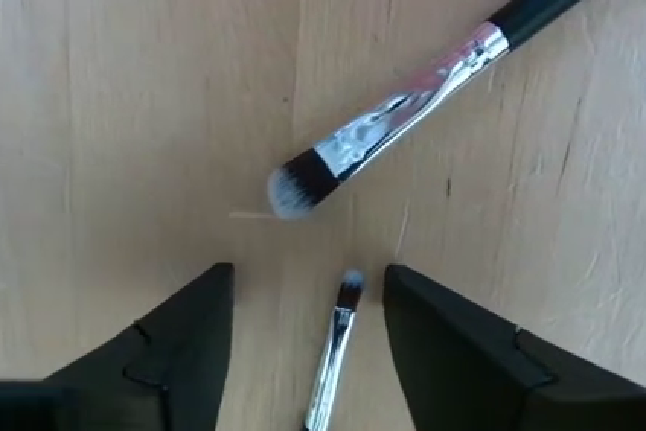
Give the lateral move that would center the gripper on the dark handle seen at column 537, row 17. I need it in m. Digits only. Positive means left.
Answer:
-0.039
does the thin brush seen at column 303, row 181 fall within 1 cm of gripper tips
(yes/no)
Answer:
No
